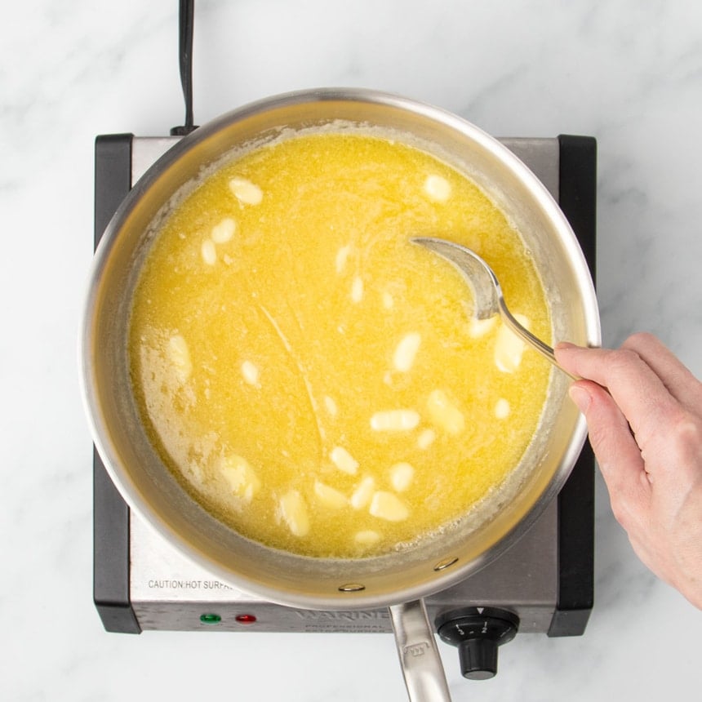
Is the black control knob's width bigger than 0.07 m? no
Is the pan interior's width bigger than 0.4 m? no
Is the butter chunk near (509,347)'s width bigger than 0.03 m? no
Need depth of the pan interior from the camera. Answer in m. 0.64 m
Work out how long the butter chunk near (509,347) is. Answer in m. 0.03 m
